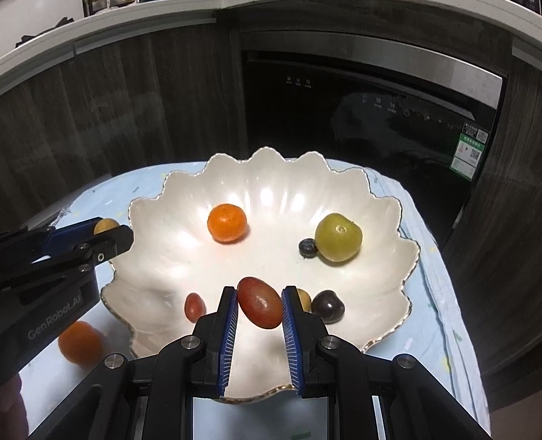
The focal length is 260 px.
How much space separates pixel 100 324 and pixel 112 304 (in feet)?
0.288

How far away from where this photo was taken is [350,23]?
0.327m

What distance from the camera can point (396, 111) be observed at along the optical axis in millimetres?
365

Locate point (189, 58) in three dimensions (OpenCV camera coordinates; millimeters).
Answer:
(-196, -404, 520)

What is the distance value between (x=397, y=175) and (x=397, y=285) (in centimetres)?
30.7

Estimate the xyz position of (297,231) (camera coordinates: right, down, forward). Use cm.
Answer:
(3.1, 1.3, 29.8)

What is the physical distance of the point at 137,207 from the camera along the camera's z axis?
256 mm

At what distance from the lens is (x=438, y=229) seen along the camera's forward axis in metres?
0.397

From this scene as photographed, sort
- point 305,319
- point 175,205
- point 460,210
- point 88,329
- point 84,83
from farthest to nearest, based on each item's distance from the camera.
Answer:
point 84,83 → point 460,210 → point 175,205 → point 88,329 → point 305,319

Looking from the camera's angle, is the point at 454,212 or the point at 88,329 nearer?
the point at 88,329

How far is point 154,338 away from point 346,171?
25.9 cm

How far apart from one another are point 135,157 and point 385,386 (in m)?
0.666

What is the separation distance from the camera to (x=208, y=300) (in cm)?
23.4

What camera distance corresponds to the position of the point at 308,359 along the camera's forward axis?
68mm

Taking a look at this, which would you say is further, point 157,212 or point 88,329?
point 157,212

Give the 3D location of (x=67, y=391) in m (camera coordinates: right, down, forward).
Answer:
(-0.196, 0.168, 0.146)

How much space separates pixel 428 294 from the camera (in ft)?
0.736

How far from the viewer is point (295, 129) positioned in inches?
22.69

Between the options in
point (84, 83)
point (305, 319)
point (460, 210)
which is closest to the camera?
point (305, 319)

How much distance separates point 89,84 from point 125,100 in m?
0.103

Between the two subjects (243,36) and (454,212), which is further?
(243,36)

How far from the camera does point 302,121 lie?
0.545 meters

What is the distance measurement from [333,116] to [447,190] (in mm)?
259
